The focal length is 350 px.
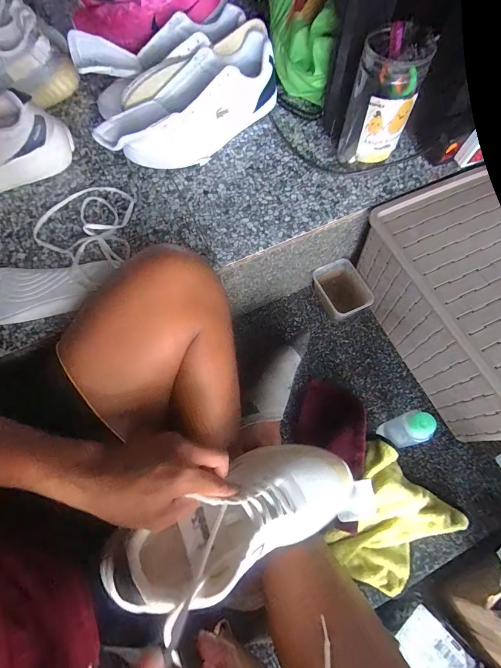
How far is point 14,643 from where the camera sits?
0.817 ft

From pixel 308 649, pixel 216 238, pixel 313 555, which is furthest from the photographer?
pixel 216 238

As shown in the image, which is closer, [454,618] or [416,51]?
[416,51]

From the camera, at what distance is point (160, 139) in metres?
0.566

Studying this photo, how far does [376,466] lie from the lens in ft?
1.686

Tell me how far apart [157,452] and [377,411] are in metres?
0.413

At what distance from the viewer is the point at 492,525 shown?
1.795 feet

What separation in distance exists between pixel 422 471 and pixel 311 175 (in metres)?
0.524

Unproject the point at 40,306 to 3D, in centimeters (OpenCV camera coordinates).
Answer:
(-28.5, -3.7, 47.2)

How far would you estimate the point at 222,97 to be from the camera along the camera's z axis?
0.536 meters

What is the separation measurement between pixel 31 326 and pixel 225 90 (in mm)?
447

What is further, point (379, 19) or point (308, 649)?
point (379, 19)

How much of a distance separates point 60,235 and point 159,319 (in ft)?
0.893

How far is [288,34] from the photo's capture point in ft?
1.919

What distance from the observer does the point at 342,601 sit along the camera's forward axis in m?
0.410

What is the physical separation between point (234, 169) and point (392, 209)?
0.266 meters

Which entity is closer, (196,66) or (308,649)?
(308,649)

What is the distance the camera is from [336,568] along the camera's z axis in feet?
1.441

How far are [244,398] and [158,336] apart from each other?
0.675ft

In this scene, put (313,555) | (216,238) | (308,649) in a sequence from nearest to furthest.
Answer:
(308,649)
(313,555)
(216,238)

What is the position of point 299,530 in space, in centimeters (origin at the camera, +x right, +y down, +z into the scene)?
(5.7, 22.6, 40.0)

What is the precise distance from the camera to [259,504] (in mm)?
374

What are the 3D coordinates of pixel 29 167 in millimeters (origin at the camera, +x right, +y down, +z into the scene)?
(-348, -263, 548)
